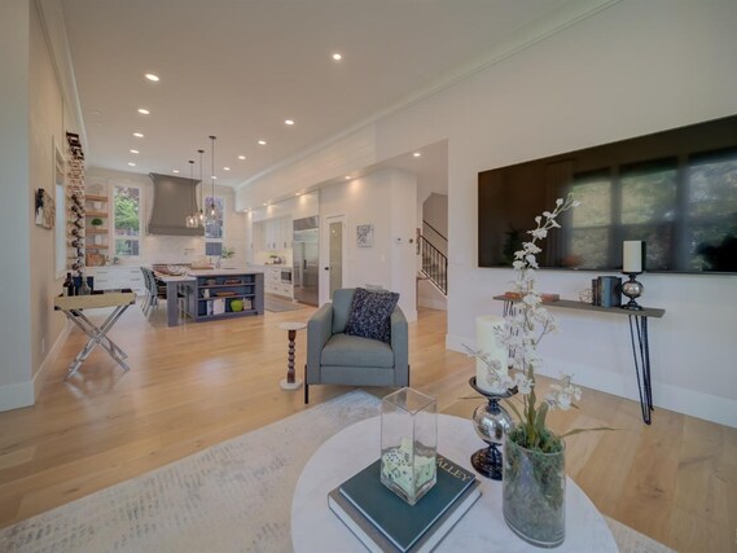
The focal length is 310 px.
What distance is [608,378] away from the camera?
281 centimetres

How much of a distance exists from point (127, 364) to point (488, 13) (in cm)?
508

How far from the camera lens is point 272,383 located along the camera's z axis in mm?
2905

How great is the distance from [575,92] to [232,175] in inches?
329

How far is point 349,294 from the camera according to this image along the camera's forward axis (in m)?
3.00

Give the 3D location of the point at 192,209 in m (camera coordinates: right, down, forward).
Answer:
(-5.19, -1.97, 9.13)

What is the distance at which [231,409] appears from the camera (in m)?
2.42

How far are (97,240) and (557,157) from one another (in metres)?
10.4

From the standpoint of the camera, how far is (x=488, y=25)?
10.2 feet

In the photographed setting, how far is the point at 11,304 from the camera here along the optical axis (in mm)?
2383

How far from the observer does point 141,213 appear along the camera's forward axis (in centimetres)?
874

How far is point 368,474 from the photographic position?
1.06 m

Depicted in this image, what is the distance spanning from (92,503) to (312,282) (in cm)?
595

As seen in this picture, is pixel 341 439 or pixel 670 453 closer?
pixel 341 439

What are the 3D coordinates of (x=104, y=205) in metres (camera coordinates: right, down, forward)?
(-7.05, -1.89, 8.27)

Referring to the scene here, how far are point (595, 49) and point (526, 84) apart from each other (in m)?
0.60

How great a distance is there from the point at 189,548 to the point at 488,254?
11.1 ft

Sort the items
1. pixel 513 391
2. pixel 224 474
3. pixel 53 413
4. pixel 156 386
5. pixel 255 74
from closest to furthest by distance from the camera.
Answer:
1. pixel 513 391
2. pixel 224 474
3. pixel 53 413
4. pixel 156 386
5. pixel 255 74

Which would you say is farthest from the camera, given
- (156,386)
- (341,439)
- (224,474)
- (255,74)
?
(255,74)

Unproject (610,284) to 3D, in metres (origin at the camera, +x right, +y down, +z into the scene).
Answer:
(1.98, 0.07, 2.57)

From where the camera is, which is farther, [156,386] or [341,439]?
[156,386]

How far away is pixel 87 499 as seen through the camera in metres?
1.51

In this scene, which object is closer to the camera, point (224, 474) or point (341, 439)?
point (341, 439)
